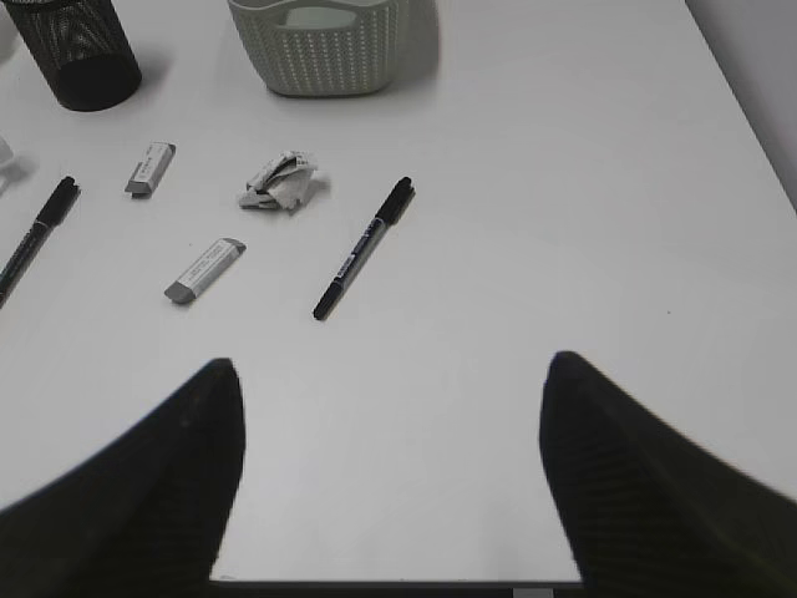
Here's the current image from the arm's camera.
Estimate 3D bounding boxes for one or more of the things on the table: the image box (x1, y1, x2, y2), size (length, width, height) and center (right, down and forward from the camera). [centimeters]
crumpled paper: [238, 151, 318, 211], [6.0, 2.9, 3.3], [-8.8, -8.3, 45.4] cm

